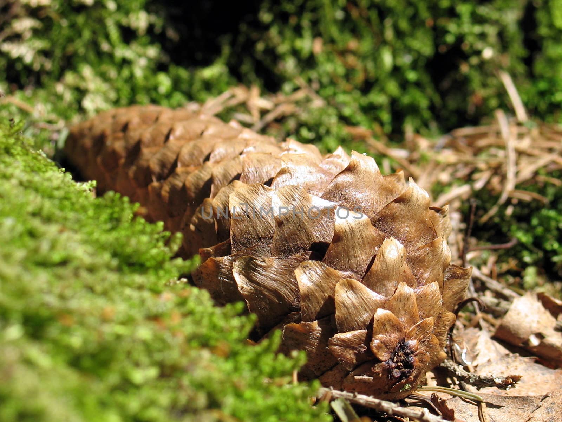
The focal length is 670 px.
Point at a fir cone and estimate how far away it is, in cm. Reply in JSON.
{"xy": [293, 238], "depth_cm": 12.7}
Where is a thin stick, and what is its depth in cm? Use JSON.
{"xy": [508, 165], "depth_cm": 19.7}
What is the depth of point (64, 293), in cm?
9.8
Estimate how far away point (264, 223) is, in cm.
12.8
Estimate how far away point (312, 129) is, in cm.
20.3
